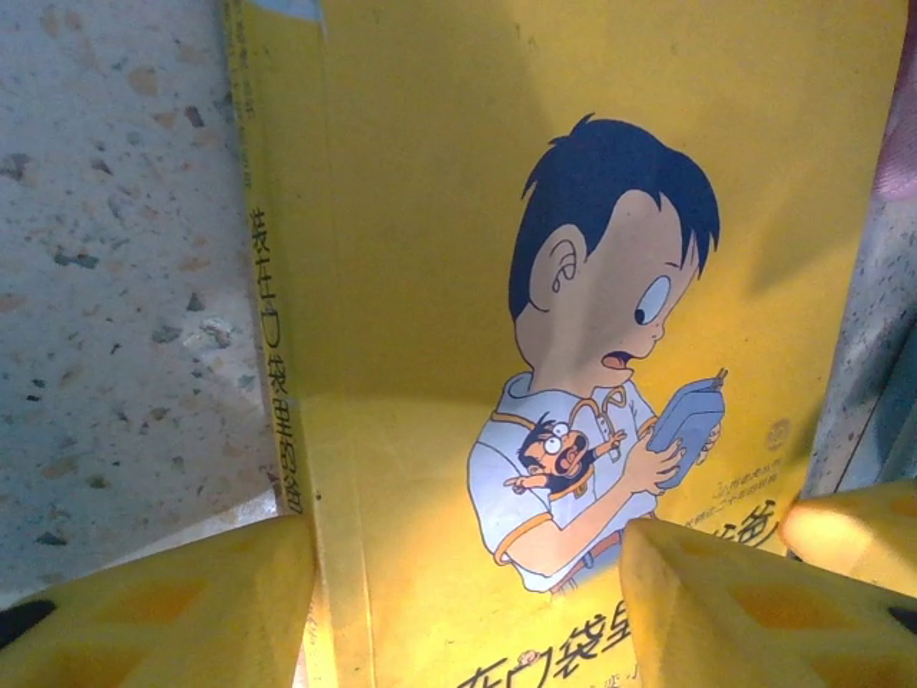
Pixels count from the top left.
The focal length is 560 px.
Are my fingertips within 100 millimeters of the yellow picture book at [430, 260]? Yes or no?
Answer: Yes
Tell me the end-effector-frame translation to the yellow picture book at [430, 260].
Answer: 6 millimeters to the left, then 44 millimeters up, then 18 millimeters forward
